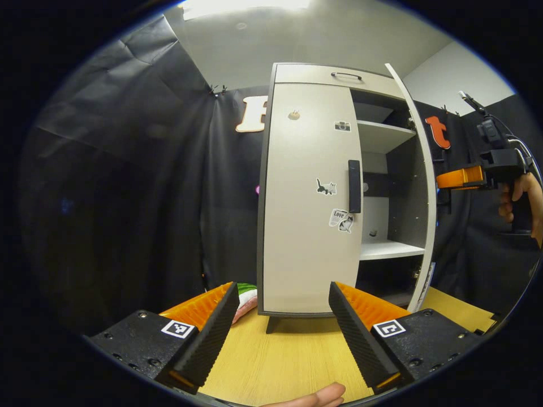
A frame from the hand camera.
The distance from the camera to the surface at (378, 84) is 43.1 centimeters.
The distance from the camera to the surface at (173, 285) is 61.7 centimeters.
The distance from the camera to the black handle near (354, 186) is 38.8 centimeters.
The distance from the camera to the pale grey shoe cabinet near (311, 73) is 45.5 centimeters.
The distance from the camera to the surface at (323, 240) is 42.1 centimeters.
